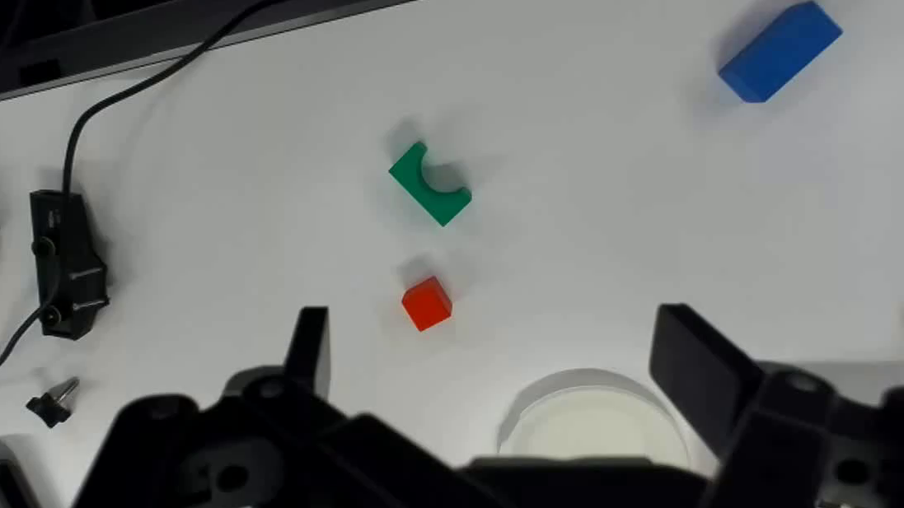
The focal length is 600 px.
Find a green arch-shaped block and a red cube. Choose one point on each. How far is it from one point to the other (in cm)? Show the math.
Green arch-shaped block: pixel (428, 192), depth: about 45.6 cm
Red cube: pixel (428, 304), depth: about 47.4 cm
Offset across the image: about 8.6 cm
Depth offset = 47.4 - 45.6 = 1.8 cm
Total distance = sqrt(offset across the image^2 + depth offset^2) = sqrt(8.6^2 + 1.8^2) = 8.8 cm
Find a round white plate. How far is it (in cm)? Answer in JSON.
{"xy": [596, 428], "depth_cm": 49.9}
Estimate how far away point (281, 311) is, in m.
0.527
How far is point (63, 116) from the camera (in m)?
0.512
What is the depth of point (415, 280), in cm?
49.7
